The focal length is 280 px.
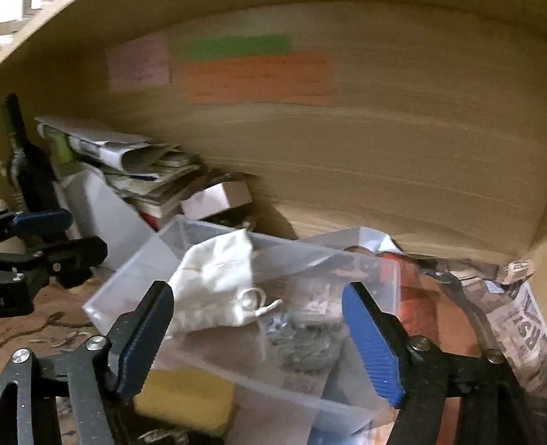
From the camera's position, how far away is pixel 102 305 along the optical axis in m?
0.218

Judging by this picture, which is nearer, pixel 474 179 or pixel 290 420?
pixel 290 420

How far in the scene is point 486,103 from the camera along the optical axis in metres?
0.231

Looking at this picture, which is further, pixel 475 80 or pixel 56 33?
pixel 475 80

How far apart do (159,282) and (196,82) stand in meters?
0.338

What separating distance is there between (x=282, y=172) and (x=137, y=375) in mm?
336

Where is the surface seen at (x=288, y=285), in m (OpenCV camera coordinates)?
(0.019, 0.076, 0.336)

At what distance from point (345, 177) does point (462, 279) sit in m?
0.233

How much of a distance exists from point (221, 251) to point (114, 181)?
0.183m

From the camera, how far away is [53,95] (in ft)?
1.164

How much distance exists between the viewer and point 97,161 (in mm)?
328

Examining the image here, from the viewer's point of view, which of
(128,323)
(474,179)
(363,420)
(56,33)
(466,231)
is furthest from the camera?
(466,231)

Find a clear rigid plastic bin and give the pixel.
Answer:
(355, 409)

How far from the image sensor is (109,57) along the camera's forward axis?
1.212ft

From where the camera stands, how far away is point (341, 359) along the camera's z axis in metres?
0.247

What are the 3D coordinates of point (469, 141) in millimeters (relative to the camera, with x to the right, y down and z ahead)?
(232, -93, 263)

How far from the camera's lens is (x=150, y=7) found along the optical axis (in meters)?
0.199

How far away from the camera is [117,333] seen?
0.074 m
